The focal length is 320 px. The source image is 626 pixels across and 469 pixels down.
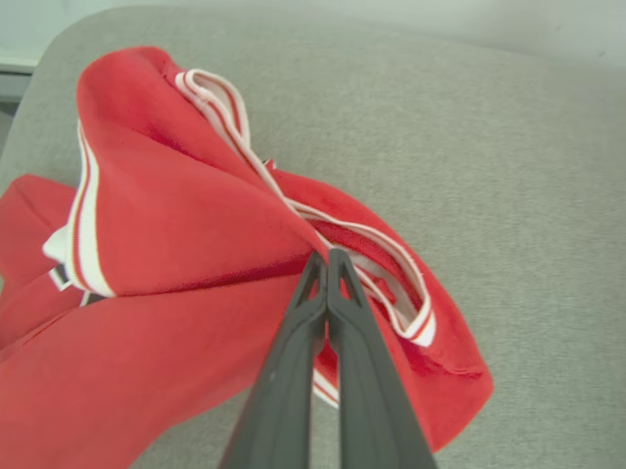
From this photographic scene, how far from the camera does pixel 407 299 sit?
159 mm

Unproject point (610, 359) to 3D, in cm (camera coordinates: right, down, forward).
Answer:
(16.8, 7.1, 17.0)

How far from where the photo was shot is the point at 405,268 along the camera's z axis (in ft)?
0.523

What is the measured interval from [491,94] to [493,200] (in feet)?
0.253

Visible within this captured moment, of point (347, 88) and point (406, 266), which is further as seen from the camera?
point (347, 88)

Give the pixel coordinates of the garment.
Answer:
[168,228]

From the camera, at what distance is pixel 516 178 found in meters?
0.191

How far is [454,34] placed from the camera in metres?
0.235

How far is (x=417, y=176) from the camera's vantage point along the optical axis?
191 millimetres

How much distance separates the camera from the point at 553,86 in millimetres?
209

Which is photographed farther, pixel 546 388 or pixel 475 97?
pixel 475 97

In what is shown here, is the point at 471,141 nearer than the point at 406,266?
No

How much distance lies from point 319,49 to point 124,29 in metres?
0.136

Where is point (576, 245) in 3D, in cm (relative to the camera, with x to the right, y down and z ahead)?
(15.6, 0.7, 18.2)

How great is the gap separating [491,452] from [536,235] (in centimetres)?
12.2

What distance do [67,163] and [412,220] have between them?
0.663 ft

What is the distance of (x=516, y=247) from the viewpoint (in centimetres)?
18.1

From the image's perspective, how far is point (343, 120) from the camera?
0.659ft
